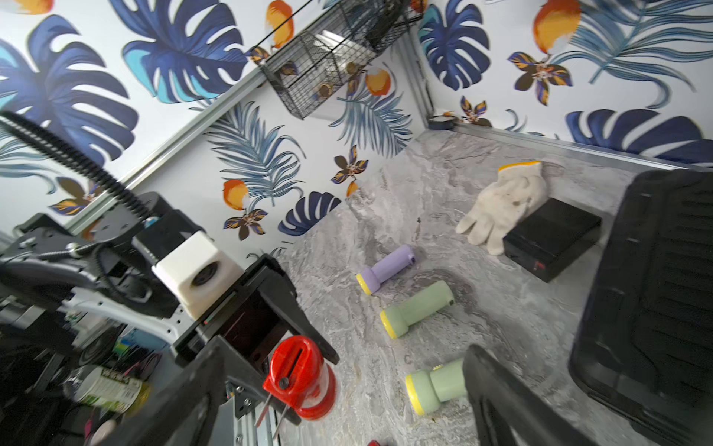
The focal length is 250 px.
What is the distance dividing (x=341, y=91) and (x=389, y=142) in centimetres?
22.6

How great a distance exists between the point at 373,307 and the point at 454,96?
1.993ft

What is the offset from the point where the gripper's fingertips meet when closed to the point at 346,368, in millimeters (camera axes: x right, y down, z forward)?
(2, 194, 339)

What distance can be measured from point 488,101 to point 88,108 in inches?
36.18

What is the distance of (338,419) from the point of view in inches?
15.35

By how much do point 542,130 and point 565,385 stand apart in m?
0.49

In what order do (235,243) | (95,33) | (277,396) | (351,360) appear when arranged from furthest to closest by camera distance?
(235,243)
(95,33)
(351,360)
(277,396)

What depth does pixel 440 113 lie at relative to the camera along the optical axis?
836 mm

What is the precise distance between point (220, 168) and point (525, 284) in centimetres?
70.9

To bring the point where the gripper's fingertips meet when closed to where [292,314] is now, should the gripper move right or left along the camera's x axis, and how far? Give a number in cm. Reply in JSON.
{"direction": "left", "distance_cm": 4.3}

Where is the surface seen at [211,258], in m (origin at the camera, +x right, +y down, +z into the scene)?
(-0.082, 0.023, 0.152)

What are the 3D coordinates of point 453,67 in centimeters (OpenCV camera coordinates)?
(28.7, -37.2, 65.7)

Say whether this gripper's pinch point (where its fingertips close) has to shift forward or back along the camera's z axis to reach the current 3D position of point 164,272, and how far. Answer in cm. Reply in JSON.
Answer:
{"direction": "forward", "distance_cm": 4.9}

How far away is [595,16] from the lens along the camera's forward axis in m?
0.37

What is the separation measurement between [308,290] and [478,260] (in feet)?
1.25

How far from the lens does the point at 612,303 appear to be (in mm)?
254

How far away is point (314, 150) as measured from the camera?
2.470ft

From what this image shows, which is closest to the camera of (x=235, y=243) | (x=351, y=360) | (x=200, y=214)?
(x=351, y=360)

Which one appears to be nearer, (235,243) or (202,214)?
(202,214)

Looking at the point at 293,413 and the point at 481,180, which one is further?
the point at 481,180

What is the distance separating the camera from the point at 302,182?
775 millimetres

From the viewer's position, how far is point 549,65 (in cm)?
46.4

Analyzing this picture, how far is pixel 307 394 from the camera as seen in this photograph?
0.16 meters

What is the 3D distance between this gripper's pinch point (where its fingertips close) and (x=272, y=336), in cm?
15.3

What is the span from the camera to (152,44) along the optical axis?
529 mm

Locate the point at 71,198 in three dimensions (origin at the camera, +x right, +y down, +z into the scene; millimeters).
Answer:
(-618, -42, 561)

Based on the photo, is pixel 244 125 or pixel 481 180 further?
pixel 244 125
